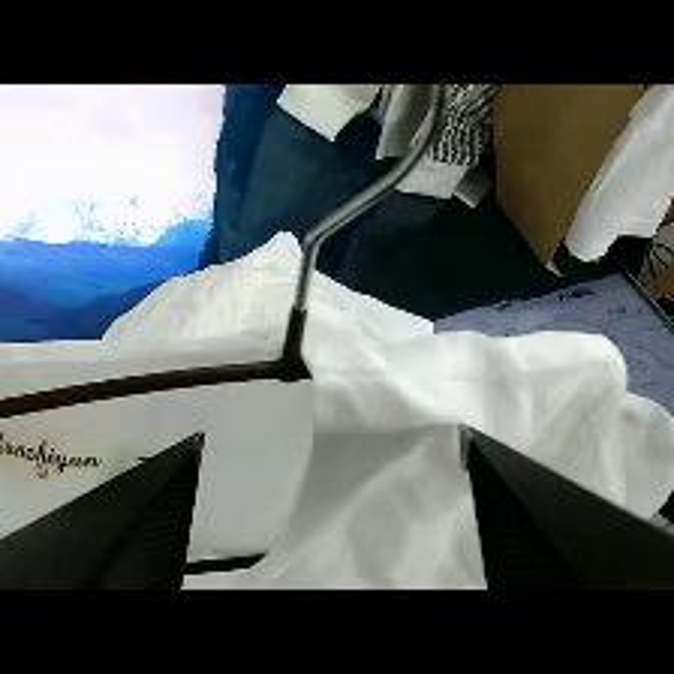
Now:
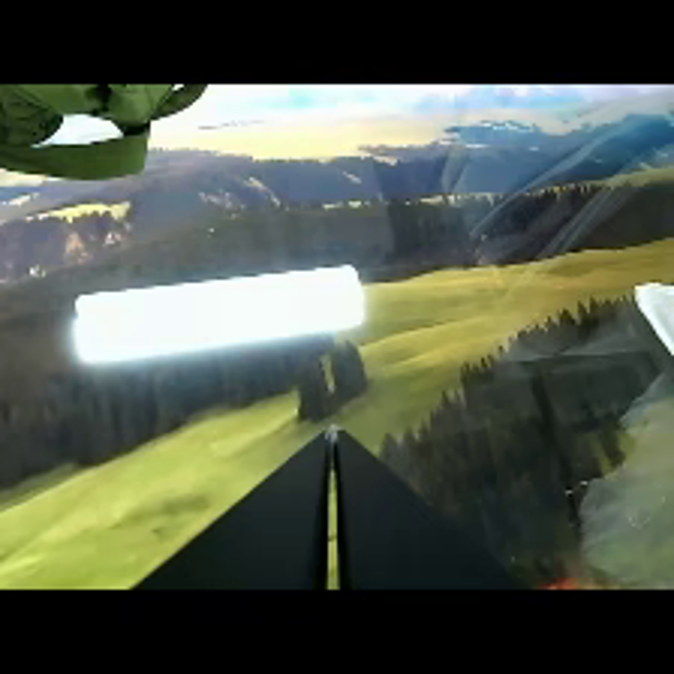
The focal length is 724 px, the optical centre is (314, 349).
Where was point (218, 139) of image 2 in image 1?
out of view
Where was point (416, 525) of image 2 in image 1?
on the gripper
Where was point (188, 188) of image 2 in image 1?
out of view
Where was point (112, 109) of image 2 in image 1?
out of view
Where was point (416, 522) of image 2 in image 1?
on the gripper
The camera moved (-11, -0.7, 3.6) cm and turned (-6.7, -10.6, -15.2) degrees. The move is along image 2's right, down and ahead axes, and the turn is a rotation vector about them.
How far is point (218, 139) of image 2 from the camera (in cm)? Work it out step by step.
Same point in image 1: out of view, so can't triangulate
Depth ~ 65.3 cm
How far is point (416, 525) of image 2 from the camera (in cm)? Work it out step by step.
Same point in image 1: it moves with the camera, so can't triangulate
Depth ~ 13.0 cm
